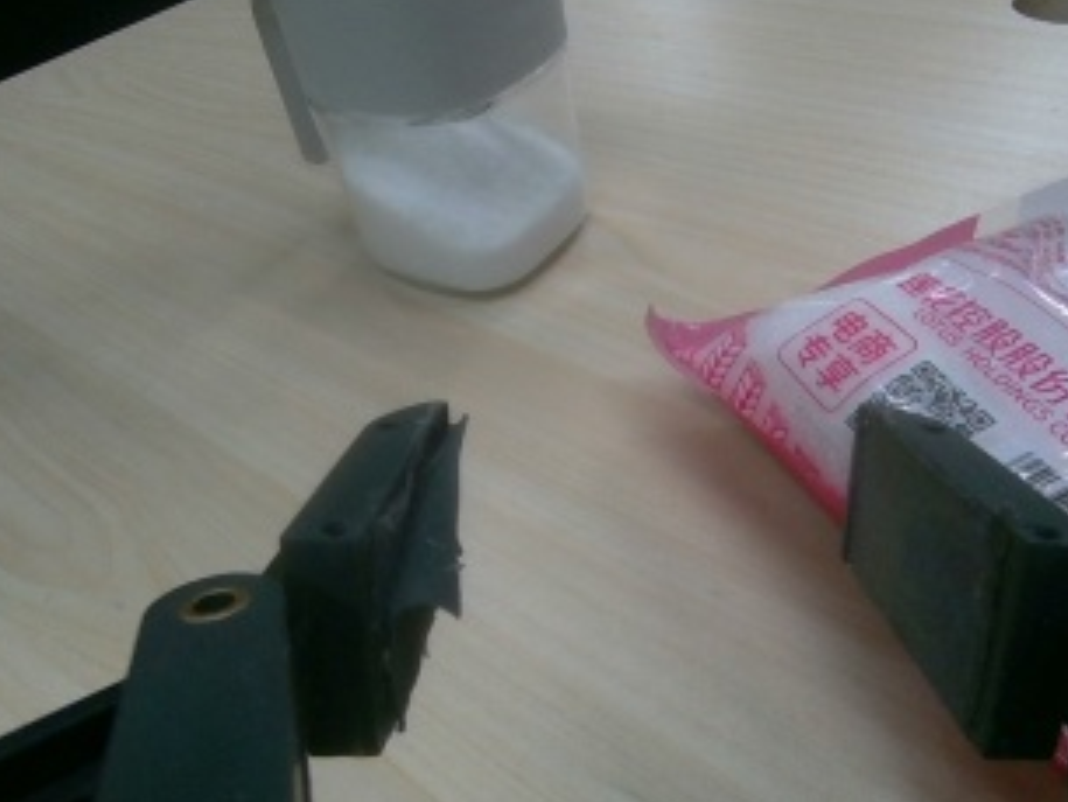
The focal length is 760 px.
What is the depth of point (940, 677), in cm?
8.2
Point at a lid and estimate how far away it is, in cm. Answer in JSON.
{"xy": [404, 47], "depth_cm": 20.1}
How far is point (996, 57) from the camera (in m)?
0.342
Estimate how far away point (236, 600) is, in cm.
6.6
